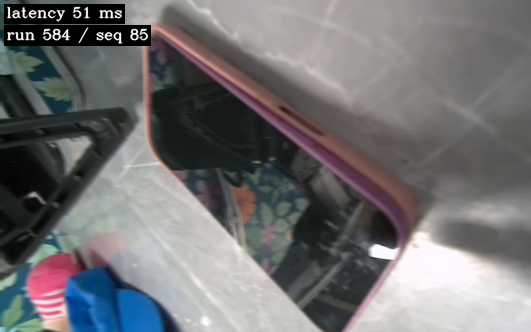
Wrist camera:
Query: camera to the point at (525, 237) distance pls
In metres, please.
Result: ~0.084 m
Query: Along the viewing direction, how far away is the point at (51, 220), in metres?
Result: ~0.169 m
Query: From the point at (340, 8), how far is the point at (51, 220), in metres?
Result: ~0.166 m
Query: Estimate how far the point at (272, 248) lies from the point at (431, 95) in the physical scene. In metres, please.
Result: ~0.082 m
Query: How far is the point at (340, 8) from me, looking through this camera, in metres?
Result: ~0.104 m
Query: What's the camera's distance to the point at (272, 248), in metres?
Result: ~0.131 m
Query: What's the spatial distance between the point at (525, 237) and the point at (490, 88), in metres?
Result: ~0.043 m
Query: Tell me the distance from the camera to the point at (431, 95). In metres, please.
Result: ~0.092 m
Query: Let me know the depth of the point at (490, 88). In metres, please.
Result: ~0.081 m
